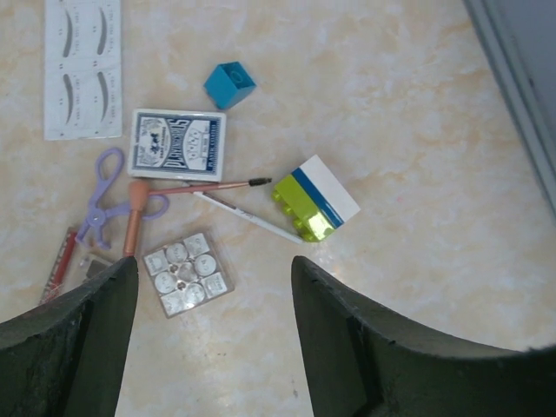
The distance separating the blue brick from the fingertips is 0.239 m.
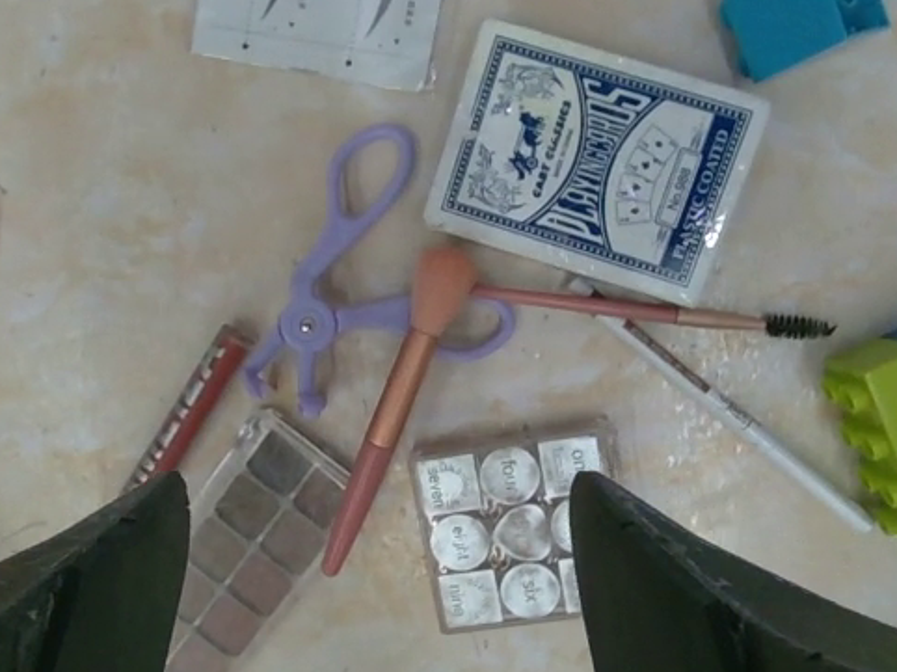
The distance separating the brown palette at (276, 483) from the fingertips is 0.145 m.
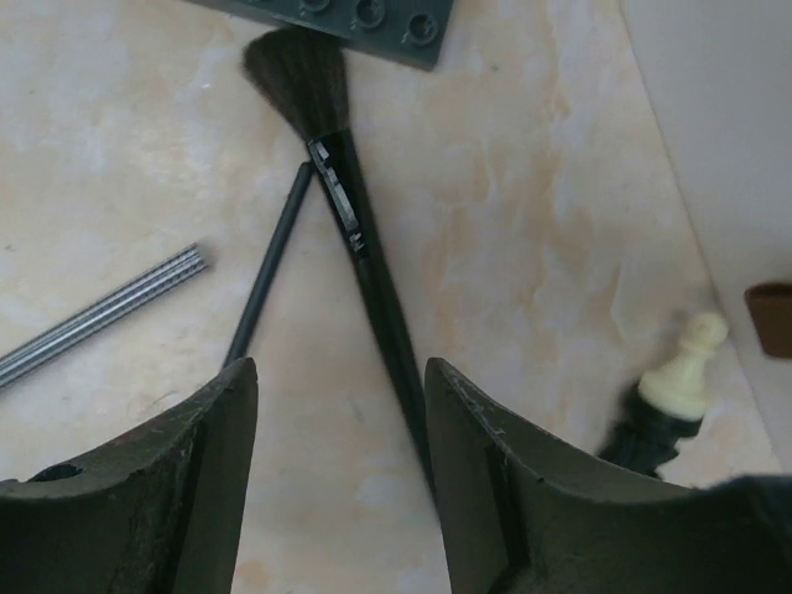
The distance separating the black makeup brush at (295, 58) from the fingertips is 0.093 m.
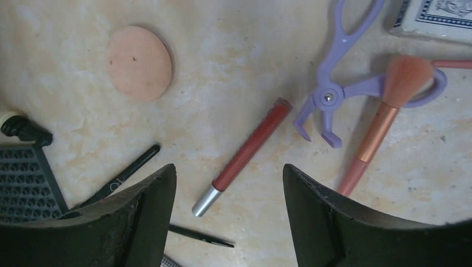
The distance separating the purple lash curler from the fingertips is 0.076 m.
